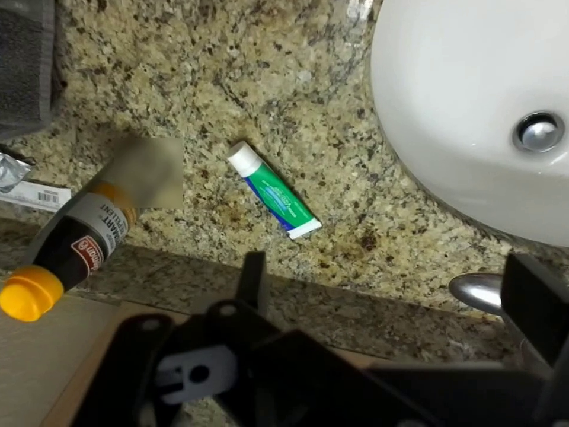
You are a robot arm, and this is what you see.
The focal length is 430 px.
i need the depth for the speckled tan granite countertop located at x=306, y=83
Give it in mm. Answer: 356 mm
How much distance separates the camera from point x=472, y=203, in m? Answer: 0.389 m
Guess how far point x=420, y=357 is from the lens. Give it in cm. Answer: 42.0 cm
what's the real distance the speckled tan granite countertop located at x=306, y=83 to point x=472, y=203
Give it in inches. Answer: 7.3 in
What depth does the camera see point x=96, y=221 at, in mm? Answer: 330 mm
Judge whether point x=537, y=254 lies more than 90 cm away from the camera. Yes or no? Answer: no
